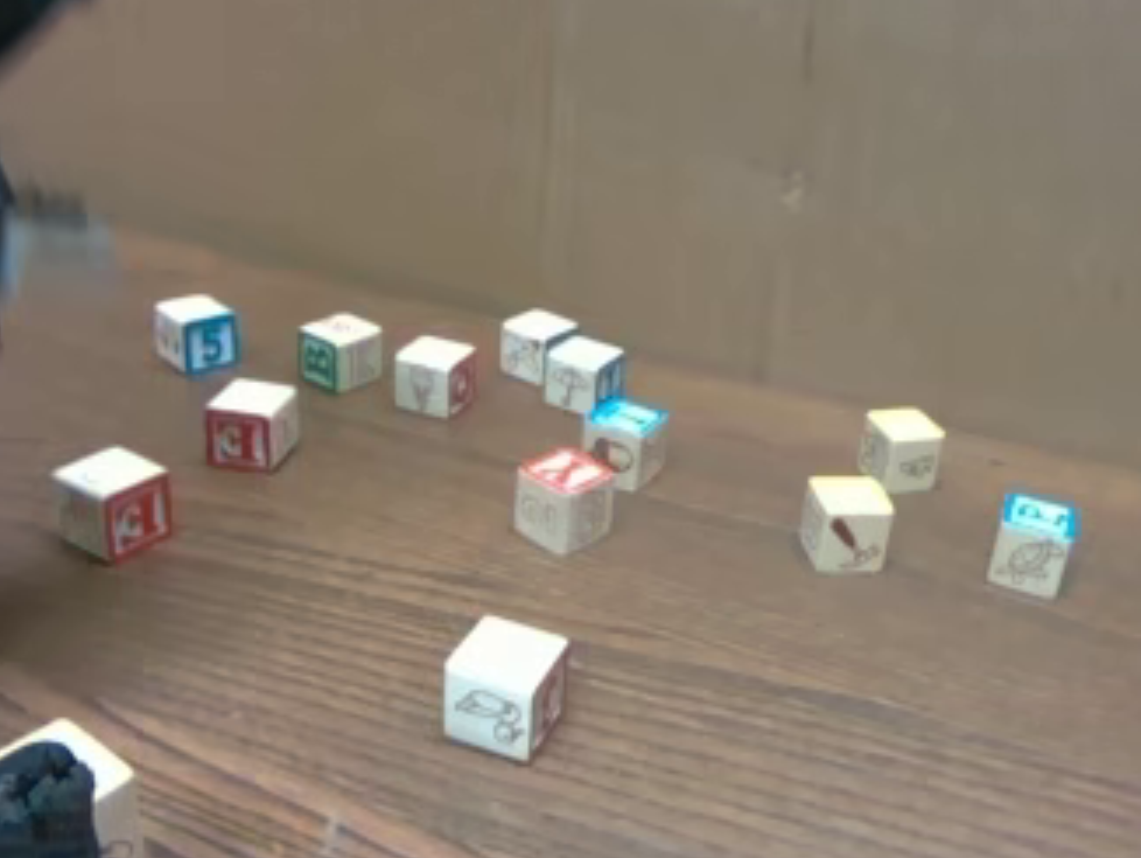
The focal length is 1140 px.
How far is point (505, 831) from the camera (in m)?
0.334
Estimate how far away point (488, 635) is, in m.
0.371
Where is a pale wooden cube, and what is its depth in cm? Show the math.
Pixel: (512, 660)
Opposite edges: (484, 746), (524, 626)
Size in pixels = √((524 − 484)² + (746 − 626)²) = 126 px
True size ≈ 3.9 cm
Distance = focal length × true size ÷ size in pixels = 1140 × 3.9 ÷ 126 = 35.3 cm
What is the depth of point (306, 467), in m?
0.515
